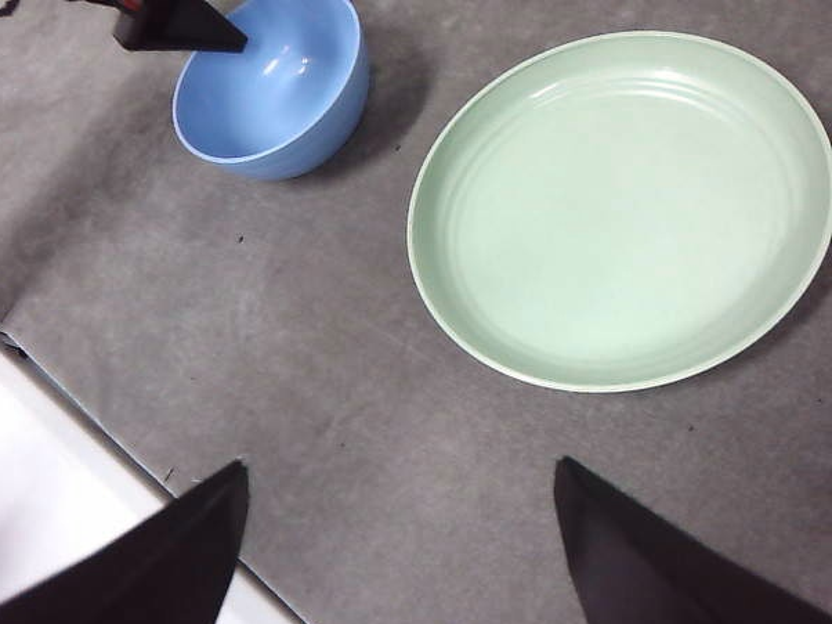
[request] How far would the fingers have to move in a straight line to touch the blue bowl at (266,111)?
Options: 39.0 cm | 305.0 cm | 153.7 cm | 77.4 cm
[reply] 39.0 cm
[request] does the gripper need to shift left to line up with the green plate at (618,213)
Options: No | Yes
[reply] No
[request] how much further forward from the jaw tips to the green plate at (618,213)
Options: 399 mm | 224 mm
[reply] 224 mm
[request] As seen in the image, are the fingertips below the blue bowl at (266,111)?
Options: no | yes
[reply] yes
